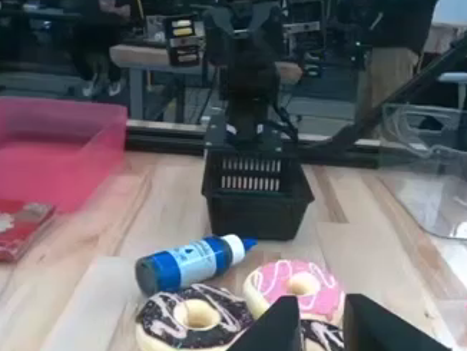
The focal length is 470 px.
1. Is 60 centimetres forward too short, in the sense that the gripper's fingertips would stop short of the blue-capped bottle? Reply YES or NO.
NO.
2. For the gripper to line itself up with the blue-capped bottle, does it need to move left or right?
Left.
